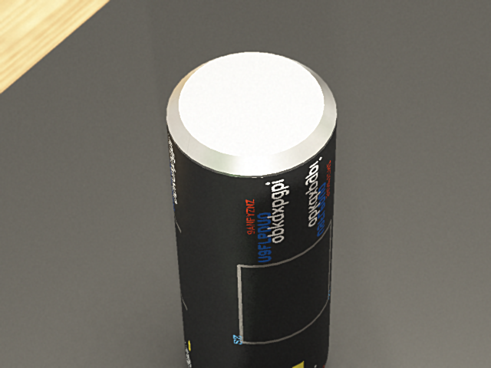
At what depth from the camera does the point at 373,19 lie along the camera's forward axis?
71.2 centimetres

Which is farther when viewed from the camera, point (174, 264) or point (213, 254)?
point (174, 264)

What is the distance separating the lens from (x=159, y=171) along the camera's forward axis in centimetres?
65.4

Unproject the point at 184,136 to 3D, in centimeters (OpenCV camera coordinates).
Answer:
(-1.9, -1.4, 48.6)

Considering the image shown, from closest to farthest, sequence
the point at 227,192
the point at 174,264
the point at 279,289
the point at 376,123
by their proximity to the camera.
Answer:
the point at 227,192
the point at 279,289
the point at 174,264
the point at 376,123

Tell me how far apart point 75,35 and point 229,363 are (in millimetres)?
212

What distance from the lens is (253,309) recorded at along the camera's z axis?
52.8 cm

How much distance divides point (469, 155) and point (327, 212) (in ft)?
0.52

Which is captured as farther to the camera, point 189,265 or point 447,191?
point 447,191

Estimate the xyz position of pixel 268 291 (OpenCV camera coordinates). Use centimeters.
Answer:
(0.7, 3.5, 52.2)

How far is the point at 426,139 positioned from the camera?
663 mm

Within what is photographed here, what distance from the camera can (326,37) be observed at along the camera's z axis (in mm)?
705

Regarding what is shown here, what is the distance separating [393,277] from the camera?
61.6 cm

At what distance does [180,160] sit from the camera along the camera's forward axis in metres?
0.49

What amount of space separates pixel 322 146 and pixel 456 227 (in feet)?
0.53

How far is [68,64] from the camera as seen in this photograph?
0.70 m

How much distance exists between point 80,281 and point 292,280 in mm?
124
